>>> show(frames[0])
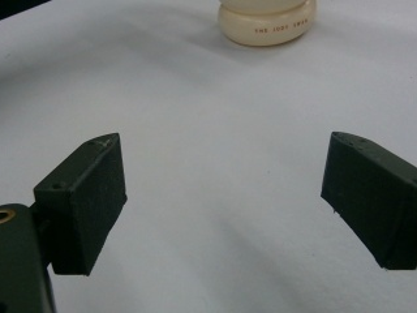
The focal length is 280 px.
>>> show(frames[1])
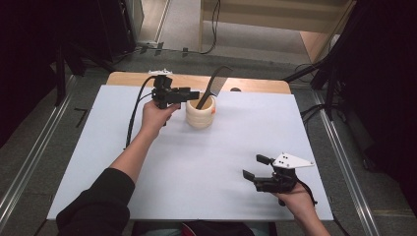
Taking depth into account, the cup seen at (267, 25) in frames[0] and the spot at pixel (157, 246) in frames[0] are 225 mm apart.
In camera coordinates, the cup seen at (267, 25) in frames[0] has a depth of 271 mm.
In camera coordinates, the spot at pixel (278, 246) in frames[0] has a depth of 153 mm.
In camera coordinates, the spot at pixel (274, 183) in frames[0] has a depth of 180 mm.
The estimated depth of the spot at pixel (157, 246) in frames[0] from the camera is 163 mm.
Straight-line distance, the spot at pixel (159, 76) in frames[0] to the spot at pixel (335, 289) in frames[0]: 234 mm.
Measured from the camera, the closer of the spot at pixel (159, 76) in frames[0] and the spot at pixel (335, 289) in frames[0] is the spot at pixel (335, 289) in frames[0].
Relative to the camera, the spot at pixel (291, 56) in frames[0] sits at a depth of 275 mm.
